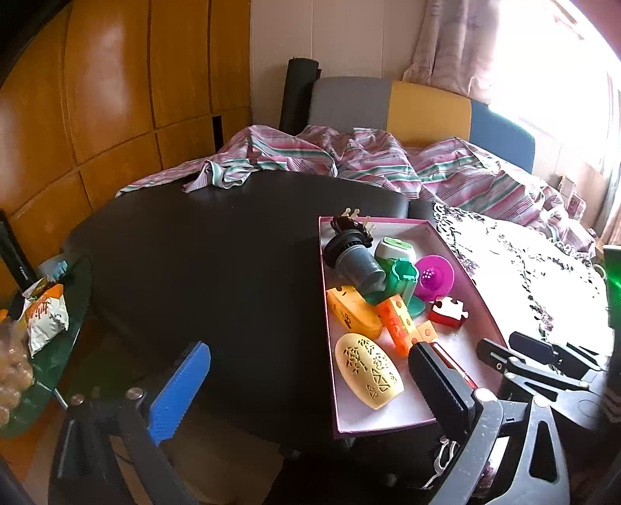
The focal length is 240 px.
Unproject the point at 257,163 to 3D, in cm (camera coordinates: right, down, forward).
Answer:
(-14.7, -31.0, 62.2)

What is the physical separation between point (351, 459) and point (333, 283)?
0.644 feet

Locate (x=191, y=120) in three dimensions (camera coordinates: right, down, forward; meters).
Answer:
(-0.561, -0.726, 0.877)

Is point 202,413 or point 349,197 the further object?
point 349,197

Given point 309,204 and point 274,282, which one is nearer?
point 274,282

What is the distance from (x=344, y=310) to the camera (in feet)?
0.762

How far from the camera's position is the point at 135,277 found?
0.305 meters

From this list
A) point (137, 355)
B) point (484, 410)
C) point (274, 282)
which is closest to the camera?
point (484, 410)

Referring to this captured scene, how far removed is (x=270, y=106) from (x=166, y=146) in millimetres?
733

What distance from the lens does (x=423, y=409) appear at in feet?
0.559

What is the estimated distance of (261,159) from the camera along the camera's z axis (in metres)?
0.618

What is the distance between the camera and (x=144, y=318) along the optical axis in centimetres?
24.9

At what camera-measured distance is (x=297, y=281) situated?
30.4 cm

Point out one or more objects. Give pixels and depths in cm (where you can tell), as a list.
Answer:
- grey cylinder [357,264]: 25.8 cm
- black table [214,272]: 31.6 cm
- snack bag [43,315]

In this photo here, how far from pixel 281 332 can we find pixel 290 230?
0.646 ft

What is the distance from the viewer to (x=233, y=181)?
1.781ft

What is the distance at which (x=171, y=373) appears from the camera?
0.073 m

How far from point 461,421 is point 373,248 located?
0.301 m
